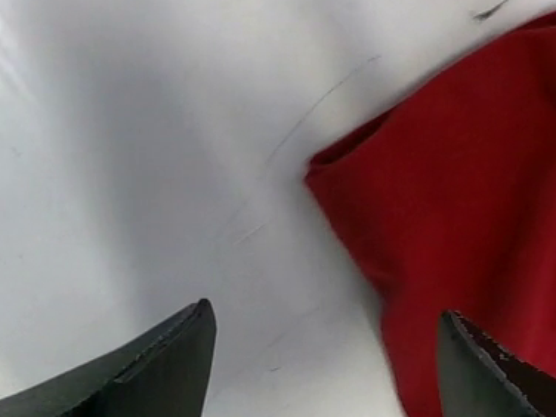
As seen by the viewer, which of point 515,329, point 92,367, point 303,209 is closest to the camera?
point 92,367

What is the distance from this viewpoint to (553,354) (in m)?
0.219

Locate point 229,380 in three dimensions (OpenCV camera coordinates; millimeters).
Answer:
(-16, 57, 190)

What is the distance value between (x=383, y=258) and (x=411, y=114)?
0.044 m

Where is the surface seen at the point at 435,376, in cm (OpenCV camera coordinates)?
(5.6, 6.0, 19.9)

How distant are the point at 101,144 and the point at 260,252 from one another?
0.053 meters

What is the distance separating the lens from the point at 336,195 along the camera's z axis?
16.4 cm

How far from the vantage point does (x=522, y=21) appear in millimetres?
160

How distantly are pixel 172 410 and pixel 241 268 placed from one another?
0.063m

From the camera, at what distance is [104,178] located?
15.3 centimetres

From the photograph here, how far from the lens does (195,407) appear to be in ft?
0.434

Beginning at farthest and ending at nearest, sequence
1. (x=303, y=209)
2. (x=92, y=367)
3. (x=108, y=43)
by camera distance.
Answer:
1. (x=303, y=209)
2. (x=108, y=43)
3. (x=92, y=367)

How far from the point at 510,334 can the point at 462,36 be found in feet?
0.352

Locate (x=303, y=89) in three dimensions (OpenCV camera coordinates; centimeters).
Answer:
(0.7, -3.1, 15.5)

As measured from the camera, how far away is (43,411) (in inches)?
3.21

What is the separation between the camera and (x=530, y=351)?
20.7 centimetres

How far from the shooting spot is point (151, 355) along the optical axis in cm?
10.7

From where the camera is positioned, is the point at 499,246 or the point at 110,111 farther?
the point at 499,246

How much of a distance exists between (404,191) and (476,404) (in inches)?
3.15

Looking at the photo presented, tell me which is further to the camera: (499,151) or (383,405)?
(383,405)

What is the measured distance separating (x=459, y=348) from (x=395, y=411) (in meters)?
0.112

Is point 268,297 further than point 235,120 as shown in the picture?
Yes

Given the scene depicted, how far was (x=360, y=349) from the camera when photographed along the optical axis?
0.648 feet
